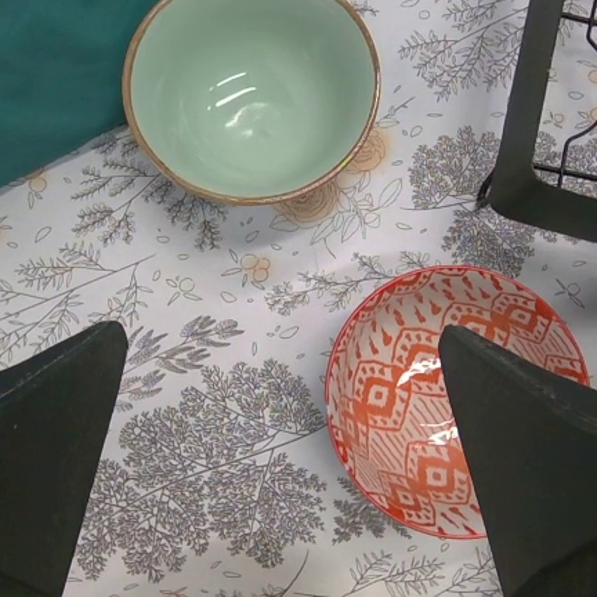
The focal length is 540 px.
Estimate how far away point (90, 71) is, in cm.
28.7
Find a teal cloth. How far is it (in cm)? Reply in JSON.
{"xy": [7, 29], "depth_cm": 28.0}
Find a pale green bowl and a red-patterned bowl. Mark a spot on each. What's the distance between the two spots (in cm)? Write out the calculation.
Pale green bowl: at (252, 75), depth ≈ 28.8 cm
Red-patterned bowl: at (390, 418), depth ≈ 27.8 cm
Offset across the image ≈ 19.3 cm
Depth offset = 28.8 - 27.8 = 1.0 cm
Total distance = √(offset across the image² + depth offset²) = √(19.3² + 1.0²) = 19.3 cm
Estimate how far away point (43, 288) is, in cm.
30.2
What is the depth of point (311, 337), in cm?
29.7
